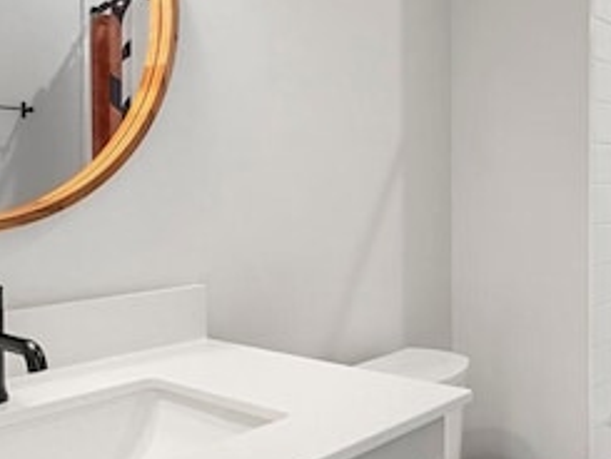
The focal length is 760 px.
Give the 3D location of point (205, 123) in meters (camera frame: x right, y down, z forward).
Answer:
(-0.19, -0.20, 1.42)

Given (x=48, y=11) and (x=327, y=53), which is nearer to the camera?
(x=48, y=11)

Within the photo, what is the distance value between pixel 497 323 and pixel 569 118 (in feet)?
1.84

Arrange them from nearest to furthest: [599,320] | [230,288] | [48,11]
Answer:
[48,11]
[230,288]
[599,320]

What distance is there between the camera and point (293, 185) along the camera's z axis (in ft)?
5.25

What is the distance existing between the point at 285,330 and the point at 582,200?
0.79m

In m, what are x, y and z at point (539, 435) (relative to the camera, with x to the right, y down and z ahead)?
(0.59, 0.51, 1.90)

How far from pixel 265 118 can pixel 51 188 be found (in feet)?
1.60

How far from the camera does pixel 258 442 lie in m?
0.86

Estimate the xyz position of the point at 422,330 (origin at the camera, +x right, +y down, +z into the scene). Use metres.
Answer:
(0.31, 0.26, 1.97)

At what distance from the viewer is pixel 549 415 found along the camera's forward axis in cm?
188

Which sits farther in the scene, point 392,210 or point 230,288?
point 392,210

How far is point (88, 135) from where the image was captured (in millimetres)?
1245

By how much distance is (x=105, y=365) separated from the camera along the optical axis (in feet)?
3.98

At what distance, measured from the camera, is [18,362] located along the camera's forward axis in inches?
45.0

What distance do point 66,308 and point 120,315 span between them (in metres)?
0.10

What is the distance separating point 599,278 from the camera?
1855 millimetres

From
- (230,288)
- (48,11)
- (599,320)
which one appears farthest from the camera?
(599,320)

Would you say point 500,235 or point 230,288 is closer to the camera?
point 230,288

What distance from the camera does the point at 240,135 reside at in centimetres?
148

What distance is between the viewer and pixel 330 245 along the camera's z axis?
1.69 metres

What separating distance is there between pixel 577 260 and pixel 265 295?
0.79 metres

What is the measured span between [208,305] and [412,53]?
0.88 metres
